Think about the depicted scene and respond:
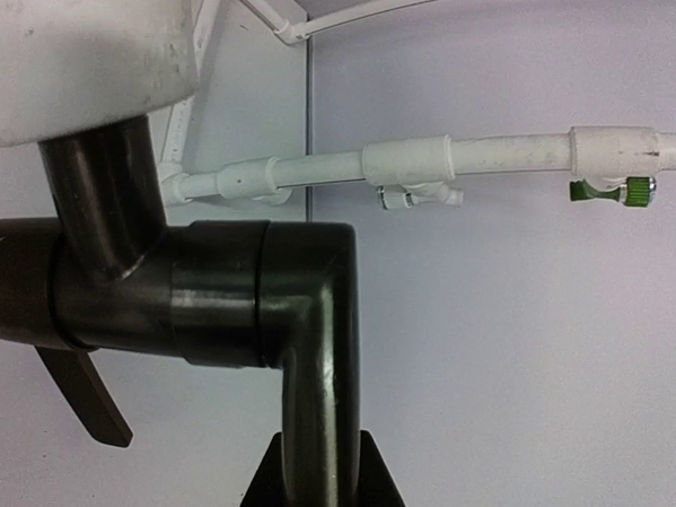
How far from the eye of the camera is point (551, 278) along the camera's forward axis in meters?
0.557

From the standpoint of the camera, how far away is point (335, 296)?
2.47 inches

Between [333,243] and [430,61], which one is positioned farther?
[430,61]

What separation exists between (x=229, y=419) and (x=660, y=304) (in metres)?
0.684

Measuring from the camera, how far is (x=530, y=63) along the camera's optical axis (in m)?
0.572

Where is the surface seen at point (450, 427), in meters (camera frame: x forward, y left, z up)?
(0.613, -0.198, -0.302)

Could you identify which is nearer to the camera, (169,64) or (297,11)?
(169,64)

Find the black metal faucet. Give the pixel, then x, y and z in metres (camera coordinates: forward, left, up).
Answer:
(218, 299), at (0.060, 0.019, -0.007)

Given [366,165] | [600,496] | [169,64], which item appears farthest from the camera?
[600,496]

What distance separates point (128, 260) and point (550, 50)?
739 mm

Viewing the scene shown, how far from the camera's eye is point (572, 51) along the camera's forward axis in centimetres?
53.6

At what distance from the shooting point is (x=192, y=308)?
0.195 feet

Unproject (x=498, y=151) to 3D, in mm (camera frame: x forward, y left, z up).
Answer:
(238, -107, 67)

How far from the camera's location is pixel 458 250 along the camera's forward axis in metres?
0.626

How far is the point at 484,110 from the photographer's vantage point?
610mm

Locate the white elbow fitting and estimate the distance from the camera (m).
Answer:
(79, 57), 0.042 m

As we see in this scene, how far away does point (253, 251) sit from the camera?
0.208 feet

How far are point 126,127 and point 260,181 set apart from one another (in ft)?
0.907

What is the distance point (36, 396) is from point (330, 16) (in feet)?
2.260
